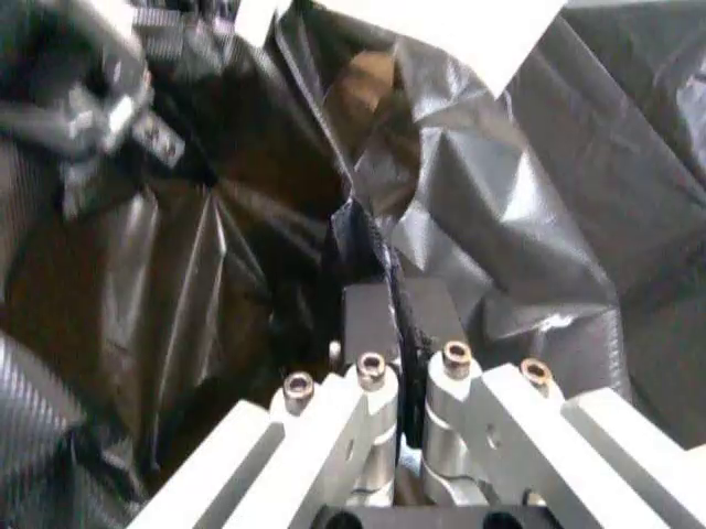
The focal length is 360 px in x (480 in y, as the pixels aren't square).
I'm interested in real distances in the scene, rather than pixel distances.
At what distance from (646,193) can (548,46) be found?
12.7 centimetres

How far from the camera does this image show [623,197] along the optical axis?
31.4cm

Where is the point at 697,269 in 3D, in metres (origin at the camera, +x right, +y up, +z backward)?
(0.286, -0.003, -0.290)

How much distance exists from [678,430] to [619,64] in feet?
0.803

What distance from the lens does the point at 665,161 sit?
29.2cm

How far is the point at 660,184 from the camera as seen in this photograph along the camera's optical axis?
29.7 cm

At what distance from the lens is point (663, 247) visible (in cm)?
30.2

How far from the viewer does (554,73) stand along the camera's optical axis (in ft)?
1.040

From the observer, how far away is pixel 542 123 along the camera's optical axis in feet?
1.095

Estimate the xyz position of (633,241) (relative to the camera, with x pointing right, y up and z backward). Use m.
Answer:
(0.254, 0.015, -0.315)

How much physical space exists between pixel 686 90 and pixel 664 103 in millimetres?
13

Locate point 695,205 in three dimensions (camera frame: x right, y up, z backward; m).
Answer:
(0.279, 0.036, -0.285)

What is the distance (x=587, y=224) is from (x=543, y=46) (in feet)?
0.424

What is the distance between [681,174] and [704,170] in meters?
0.013

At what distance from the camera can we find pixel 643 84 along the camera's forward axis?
29.1 centimetres

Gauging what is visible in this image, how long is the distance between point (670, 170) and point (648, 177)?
14 mm

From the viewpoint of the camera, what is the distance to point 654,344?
315 millimetres

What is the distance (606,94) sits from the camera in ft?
1.000
